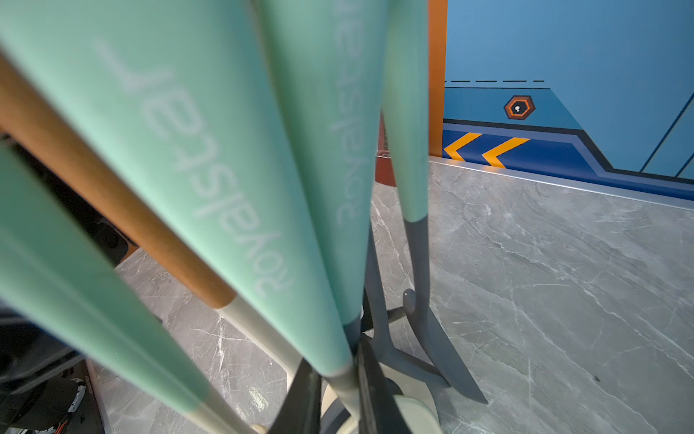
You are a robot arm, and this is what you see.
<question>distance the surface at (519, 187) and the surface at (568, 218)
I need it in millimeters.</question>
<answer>91 millimeters</answer>
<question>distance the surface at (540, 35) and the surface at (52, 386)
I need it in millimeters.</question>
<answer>942 millimeters</answer>
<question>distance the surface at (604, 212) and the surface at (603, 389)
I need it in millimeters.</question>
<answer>260 millimeters</answer>
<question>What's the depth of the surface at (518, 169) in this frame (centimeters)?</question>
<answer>51.6 centimeters</answer>
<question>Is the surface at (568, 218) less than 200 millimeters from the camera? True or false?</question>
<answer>False</answer>
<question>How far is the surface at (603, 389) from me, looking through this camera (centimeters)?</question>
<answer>26.3 centimeters</answer>
